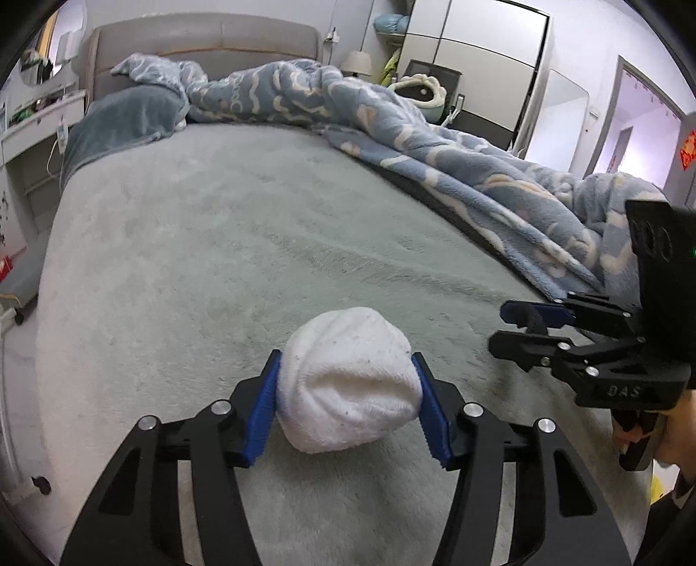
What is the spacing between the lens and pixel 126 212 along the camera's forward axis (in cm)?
22.8

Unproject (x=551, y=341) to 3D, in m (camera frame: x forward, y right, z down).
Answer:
(0.117, 0.117, 0.030)

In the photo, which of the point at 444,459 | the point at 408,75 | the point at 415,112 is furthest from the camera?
the point at 408,75

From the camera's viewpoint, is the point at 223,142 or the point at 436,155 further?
the point at 223,142

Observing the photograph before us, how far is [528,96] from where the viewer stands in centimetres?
113.9

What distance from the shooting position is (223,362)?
13.9 centimetres

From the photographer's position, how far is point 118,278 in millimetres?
163

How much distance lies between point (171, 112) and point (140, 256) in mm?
651

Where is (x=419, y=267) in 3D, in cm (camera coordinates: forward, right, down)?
(23.9, 6.8, -1.9)

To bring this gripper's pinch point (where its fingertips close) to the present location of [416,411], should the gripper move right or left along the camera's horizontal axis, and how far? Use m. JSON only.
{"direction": "right", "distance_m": 0.027}

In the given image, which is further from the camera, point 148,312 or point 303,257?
point 303,257

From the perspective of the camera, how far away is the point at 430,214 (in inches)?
13.63

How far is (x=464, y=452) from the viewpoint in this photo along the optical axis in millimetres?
62

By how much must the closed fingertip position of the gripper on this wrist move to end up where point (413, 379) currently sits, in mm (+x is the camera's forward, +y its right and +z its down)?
(-39, 25, -1)

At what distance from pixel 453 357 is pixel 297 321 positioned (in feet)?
0.36

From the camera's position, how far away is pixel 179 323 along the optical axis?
150 mm

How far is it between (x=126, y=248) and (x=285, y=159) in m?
0.31

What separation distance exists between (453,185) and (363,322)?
0.31 m

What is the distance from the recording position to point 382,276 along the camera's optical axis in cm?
22.3

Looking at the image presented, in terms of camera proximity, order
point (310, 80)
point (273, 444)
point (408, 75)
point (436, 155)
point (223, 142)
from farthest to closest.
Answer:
point (408, 75)
point (310, 80)
point (223, 142)
point (436, 155)
point (273, 444)

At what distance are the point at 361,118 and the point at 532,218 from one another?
37.1cm

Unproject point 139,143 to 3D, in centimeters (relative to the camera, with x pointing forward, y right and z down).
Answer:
(43.2, -50.2, -35.1)

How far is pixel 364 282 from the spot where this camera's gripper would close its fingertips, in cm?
9.3

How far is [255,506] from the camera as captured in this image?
8.7 cm

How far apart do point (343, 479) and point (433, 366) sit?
0.304 ft

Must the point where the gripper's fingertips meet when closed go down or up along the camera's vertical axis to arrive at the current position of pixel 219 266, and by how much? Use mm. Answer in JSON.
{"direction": "up", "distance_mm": 52}

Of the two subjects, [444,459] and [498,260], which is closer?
[444,459]
